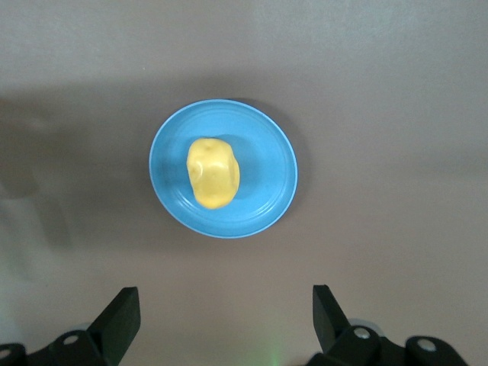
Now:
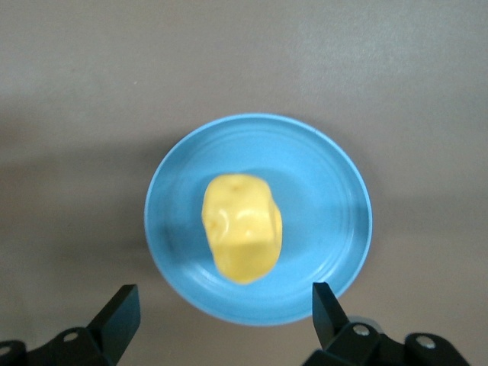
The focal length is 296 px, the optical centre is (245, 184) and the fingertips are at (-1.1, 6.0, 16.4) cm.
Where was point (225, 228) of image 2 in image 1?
[200, 173]
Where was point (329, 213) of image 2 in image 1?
[273, 168]
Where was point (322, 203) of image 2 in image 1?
[269, 161]
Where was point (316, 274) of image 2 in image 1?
[263, 208]
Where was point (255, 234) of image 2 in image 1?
[218, 179]
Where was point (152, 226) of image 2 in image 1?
[154, 169]
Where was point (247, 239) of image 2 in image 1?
[213, 182]
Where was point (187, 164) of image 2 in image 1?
[178, 129]
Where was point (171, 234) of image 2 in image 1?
[167, 174]
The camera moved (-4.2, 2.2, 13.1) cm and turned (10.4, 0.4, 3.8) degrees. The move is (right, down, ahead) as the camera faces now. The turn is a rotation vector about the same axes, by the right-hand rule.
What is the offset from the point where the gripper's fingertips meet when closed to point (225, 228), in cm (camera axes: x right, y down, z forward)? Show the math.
Same point in image 1: (200, 173)
Lens distortion: small
Corrected for the turn = (200, 173) rotated by (-10.4, -0.4, -3.8) degrees = (199, 230)
Shift in x = 199 - 225 = -26 px
Pixels from centre = 199 - 245 = -46 px
Depth = (focal length × move right - pixels from centre × move ahead) / shift = (296 × (-4.2) - (-46) × 13.1) / (-26) = (-1243.2 - (-602.6)) / (-26) = -640.6 / (-26) = 24.6 cm
Right of the camera = (x - centre x) × depth / focal length = (225 - 245) × 24.6 / 296 = -1.7 cm
Down from the camera = (y - centre y) × depth / focal length = (228 - 184) × 24.6 / 296 = 3.7 cm
Offset = (right, down, depth) - fingertips = (-1.7, 3.7, 24.6) - (-1.1, 6.0, 16.4) = (-0.6, -2.3, 8.2) cm
Between the fingers? no
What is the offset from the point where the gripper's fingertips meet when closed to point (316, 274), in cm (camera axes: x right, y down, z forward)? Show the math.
Same point in image 1: (263, 208)
Lens distortion: small
Corrected for the turn = (263, 208) rotated by (-10.4, -0.4, -3.8) degrees = (265, 262)
Shift in x = 265 - 316 = -51 px
Pixels from centre = 265 - 245 = 20 px
Depth = (focal length × move right - pixels from centre × move ahead) / shift = (296 × (-4.2) - 20 × 13.1) / (-51) = (-1243.2 - 262) / (-51) = -1505.2 / (-51) = 29.5 cm
Right of the camera ≈ 7.0 cm
Down from the camera ≈ 9.1 cm
Offset = (right, down, depth) - fingertips = (7.0, 9.1, 29.5) - (-1.1, 6.0, 16.4) = (8.1, 3.1, 13.1) cm
Between the fingers? no
